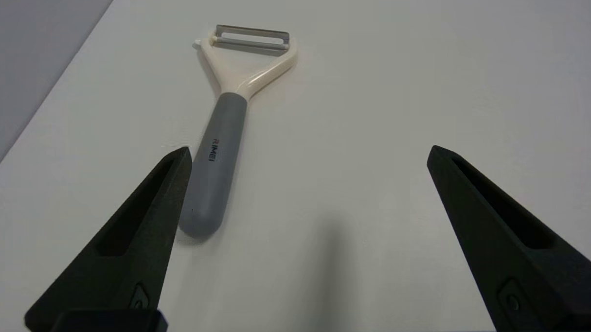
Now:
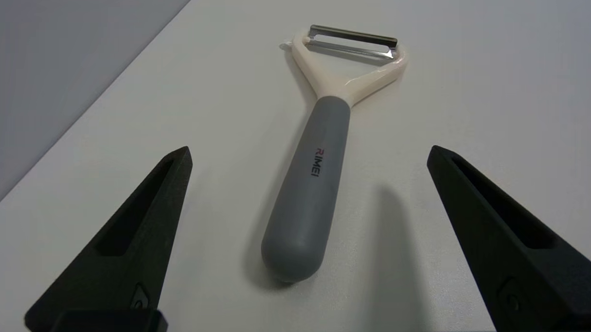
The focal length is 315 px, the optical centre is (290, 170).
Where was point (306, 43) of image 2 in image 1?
[213, 41]
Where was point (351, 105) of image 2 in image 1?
[249, 97]
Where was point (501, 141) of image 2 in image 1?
[370, 114]
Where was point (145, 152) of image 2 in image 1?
[83, 153]
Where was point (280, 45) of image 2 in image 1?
[193, 45]
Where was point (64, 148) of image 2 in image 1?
[13, 157]
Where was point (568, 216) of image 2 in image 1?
[411, 168]
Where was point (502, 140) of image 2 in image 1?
[371, 113]
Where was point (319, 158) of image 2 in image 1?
[215, 147]
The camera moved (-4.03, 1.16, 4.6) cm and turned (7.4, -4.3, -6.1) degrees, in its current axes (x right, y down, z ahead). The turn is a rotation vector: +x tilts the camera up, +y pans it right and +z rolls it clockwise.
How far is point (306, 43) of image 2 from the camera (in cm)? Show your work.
Match in image 1: (213, 41)
Lens distortion: small
Corrected for the turn = (213, 41) rotated by (-7.4, 4.3, 6.1) degrees = (252, 82)
Disparity in x = 252 − 306 = -54 px
Pixels from centre = 252 − 290 = -38 px
Depth = (focal length × move right − pixels from centre × move ahead) ÷ disparity = (315 × (-4.03) − (-38) × 4.6) ÷ (-54) = (-1269.45 − (-174.8)) ÷ (-54) = -1094.65 ÷ (-54) = 20.3 cm
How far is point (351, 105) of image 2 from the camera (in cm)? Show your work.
Match in image 1: (249, 97)
Lens distortion: small
Corrected for the turn = (249, 97) rotated by (-7.4, 4.3, 6.1) degrees = (279, 137)
Disparity in x = 279 − 351 = -72 px
Pixels from centre = 279 − 290 = -11 px
Depth = (focal length × move right − pixels from centre × move ahead) ÷ disparity = (315 × (-4.03) − (-11) × 4.6) ÷ (-72) = (-1269.45 − (-50.6)) ÷ (-72) = -1218.85 ÷ (-72) = 16.9 cm
